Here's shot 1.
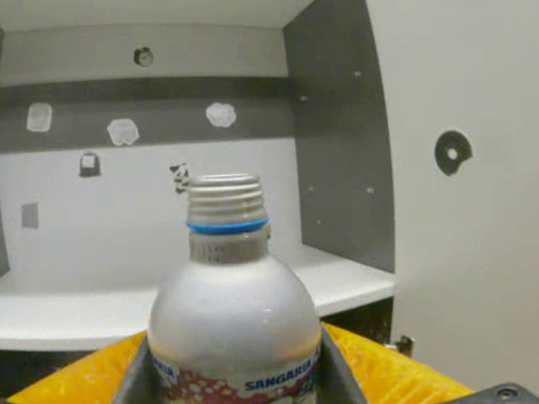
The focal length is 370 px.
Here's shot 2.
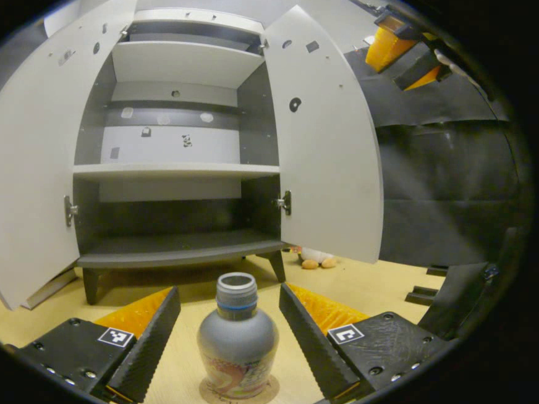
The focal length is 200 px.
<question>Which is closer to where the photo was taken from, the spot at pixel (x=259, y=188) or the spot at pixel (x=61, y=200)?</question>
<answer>spot at pixel (x=61, y=200)</answer>
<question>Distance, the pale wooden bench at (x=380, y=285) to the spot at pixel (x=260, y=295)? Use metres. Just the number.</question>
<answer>0.33</answer>
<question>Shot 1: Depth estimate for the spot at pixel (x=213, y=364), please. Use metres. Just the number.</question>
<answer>0.10</answer>
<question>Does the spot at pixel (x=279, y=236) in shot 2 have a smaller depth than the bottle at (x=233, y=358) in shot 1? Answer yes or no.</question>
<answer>No.</answer>
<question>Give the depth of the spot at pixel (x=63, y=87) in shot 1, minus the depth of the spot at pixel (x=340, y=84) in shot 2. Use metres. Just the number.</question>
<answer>0.18</answer>
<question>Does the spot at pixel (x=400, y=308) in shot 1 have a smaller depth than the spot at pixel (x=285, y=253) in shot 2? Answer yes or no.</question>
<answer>Yes.</answer>
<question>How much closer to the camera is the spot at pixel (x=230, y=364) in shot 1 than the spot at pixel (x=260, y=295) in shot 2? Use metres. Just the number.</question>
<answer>0.33</answer>
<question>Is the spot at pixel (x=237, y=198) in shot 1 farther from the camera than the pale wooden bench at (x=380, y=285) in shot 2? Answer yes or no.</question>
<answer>No.</answer>
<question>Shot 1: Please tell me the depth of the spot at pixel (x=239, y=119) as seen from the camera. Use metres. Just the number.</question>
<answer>0.57</answer>
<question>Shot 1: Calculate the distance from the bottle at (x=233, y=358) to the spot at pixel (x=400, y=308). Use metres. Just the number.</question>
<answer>0.32</answer>
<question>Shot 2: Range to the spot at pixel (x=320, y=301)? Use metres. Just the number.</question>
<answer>0.12</answer>
